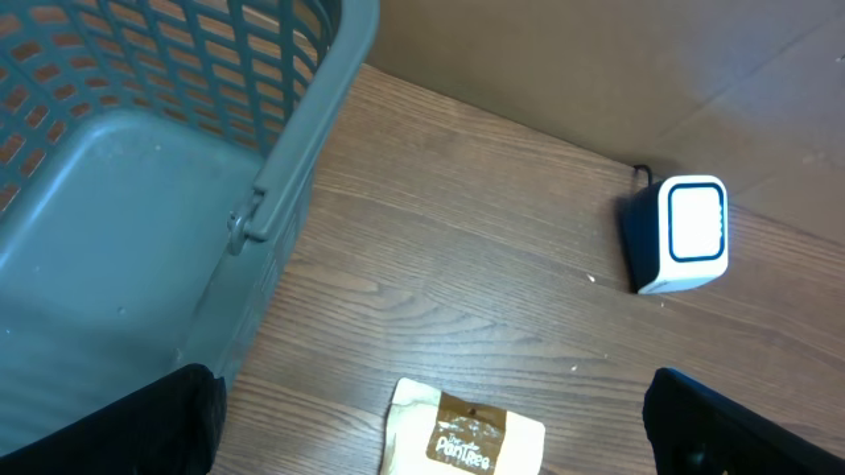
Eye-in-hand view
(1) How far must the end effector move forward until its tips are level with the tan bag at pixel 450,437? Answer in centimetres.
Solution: about 21.2 cm
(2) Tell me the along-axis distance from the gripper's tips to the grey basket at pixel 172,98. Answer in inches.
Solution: about 13.4 in
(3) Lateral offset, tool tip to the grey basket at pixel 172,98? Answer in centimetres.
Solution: left 23.4 cm
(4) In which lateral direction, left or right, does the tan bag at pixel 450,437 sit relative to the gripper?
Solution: right
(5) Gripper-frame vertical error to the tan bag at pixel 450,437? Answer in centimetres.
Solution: down 27.7 cm
